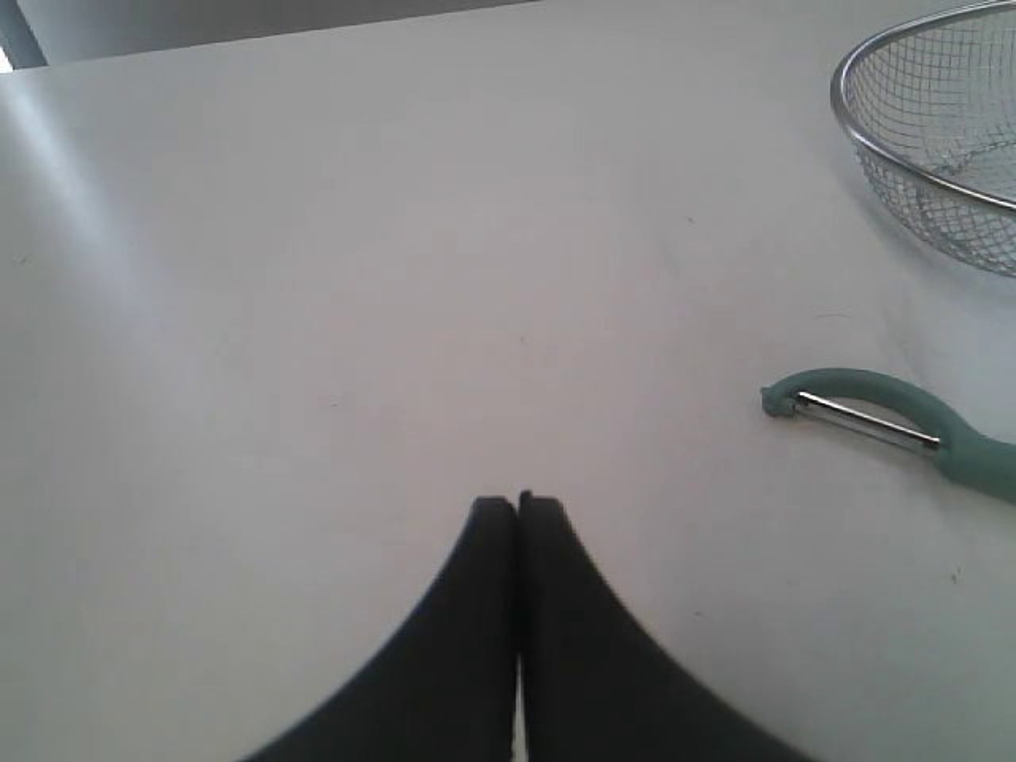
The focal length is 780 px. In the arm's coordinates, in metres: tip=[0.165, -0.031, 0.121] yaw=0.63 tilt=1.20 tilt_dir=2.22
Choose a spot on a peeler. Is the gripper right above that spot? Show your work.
Peeler: pixel (865, 416)
Where the gripper would land: below the picture
Offset right in the picture: about 0.130 m
Offset up in the picture: about 0.136 m
Picture right, in the arm's axes = (cos(yaw), sin(yaw)) = (cos(0.63), sin(0.63)) = (0.808, 0.589)
Picture up, in the arm's axes = (-sin(yaw), cos(yaw)) = (-0.589, 0.808)
Move = offset right * picture right + offset up * picture up = 0.130 * (0.808, 0.589) + 0.136 * (-0.589, 0.808) = (0.025, 0.186) m
Goal = tip + move = (0.165, -0.031) + (0.025, 0.186) = (0.190, 0.155) m
Length of the move = sqrt(0.025^2 + 0.186^2) = 0.188 m
Lined up (within 0.02 m)? 0.188 >= 0.02, so no
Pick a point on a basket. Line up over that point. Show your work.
Basket: pixel (848, 119)
Where the gripper would land: below the picture
Offset right in the picture: about 0.144 m
Offset up in the picture: about 0.249 m
Picture right, in the arm's axes = (cos(yaw), sin(yaw)) = (cos(0.63), sin(0.63)) = (0.808, 0.589)
Picture up, in the arm's axes = (-sin(yaw), cos(yaw)) = (-0.589, 0.808)
Move = offset right * picture right + offset up * picture up = 0.144 * (0.808, 0.589) + 0.249 * (-0.589, 0.808) = (-0.030, 0.286) m
Goal = tip + move = (0.165, -0.031) + (-0.030, 0.286) = (0.135, 0.255) m
Length of the move = sqrt((-0.030)^2 + 0.286^2) = 0.288 m
Lined up before the move (within 0.02 m)? 0.288 >= 0.02, so no
